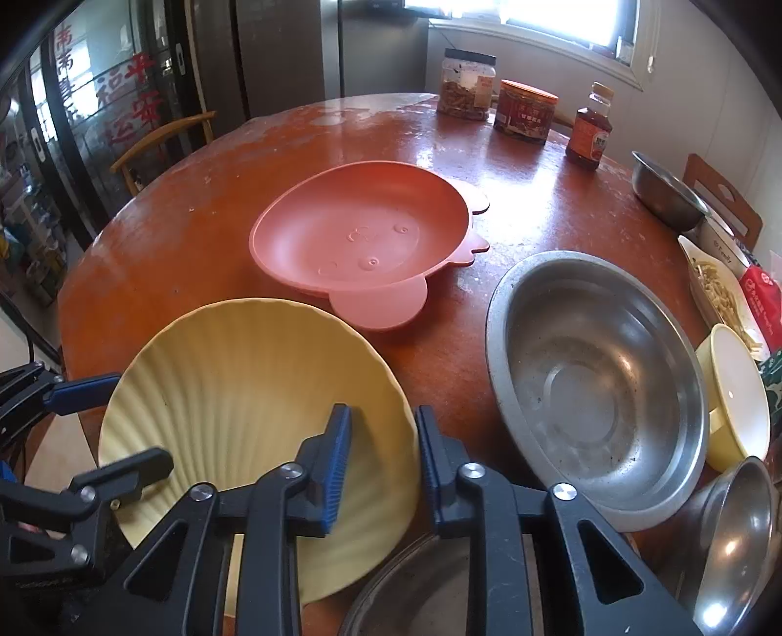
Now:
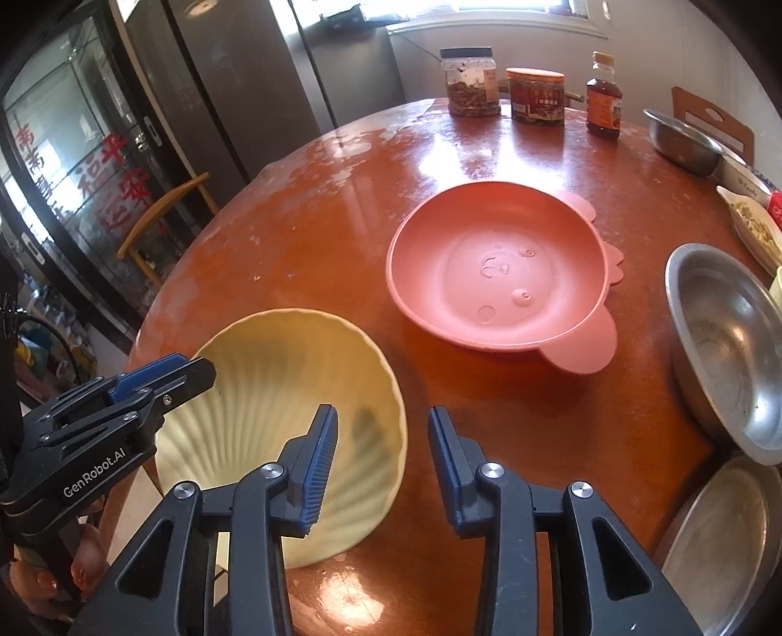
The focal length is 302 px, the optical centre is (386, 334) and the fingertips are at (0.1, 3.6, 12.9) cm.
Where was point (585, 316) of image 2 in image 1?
[399, 281]
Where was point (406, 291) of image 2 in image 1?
[262, 239]
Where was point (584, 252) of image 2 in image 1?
[450, 236]
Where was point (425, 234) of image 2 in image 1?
[315, 198]
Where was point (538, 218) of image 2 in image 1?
[427, 202]
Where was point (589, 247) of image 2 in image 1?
[458, 232]
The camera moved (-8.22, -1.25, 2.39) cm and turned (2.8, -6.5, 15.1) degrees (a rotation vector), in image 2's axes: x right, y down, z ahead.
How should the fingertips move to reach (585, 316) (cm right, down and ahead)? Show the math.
Match in image 1: (399, 281)
Lens distortion: too large to triangulate
Depth by eye ≈ 12.4 cm
Right of the camera ≈ 9.7 cm
Down from the camera ≈ -0.9 cm
Offset = (right, down, depth) - fingertips = (9.7, -0.9, 12.4) - (0.1, 3.6, 12.9) = (9.6, -4.5, -0.5) cm
Between the fingers? no
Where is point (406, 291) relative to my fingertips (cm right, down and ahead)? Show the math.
Match in image 1: (262, 239)
Lens distortion: too large to triangulate
Depth by eye ≈ 16.5 cm
Right of the camera = (x - centre x) · depth / focal length = (406 - 386) · 16.5 / 302 = 1.1 cm
Down from the camera = (y - centre y) · depth / focal length = (291 - 334) · 16.5 / 302 = -2.3 cm
Offset = (right, down, depth) - fingertips = (1.1, -2.3, 16.5) - (0.1, 3.6, 12.9) = (1.0, -5.9, 3.6) cm
Between the fingers? no
